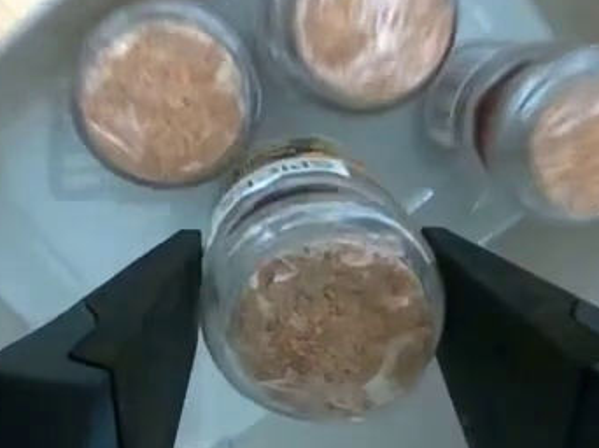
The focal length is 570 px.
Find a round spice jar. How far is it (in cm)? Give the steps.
Pixel: (167, 91)
Edge pixels: (97, 26), (231, 160)
Span in the image = sqrt((231 - 97)^2 + (160 - 26)^2) = 190 px
True span ≈ 3.5 cm
Distance = focal length * true span / span in the image = 570 * 3.5 / 190 = 10.5 cm
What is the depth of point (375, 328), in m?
0.085
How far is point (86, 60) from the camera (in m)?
0.104
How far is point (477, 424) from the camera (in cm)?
8.3
